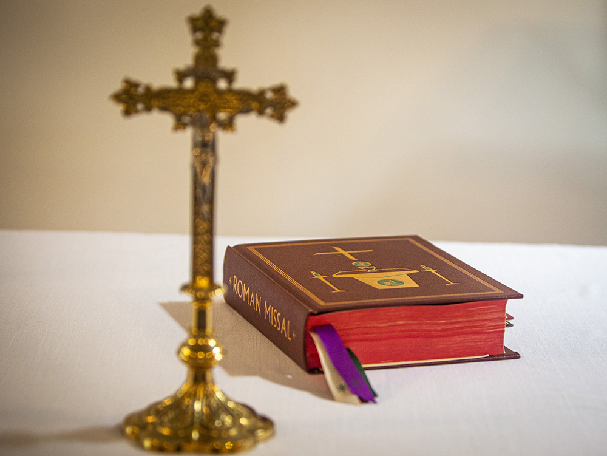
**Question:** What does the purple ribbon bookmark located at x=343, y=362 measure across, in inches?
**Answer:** 0.7 in

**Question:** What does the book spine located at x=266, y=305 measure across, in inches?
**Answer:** 2.0 in

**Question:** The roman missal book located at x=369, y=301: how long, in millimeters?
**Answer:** 289 mm

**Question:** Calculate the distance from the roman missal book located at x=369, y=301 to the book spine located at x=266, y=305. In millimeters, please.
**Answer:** 131 mm

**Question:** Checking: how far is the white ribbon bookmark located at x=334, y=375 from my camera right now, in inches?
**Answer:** 42.4 in

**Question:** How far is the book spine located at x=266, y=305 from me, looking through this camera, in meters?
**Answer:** 1.225 m

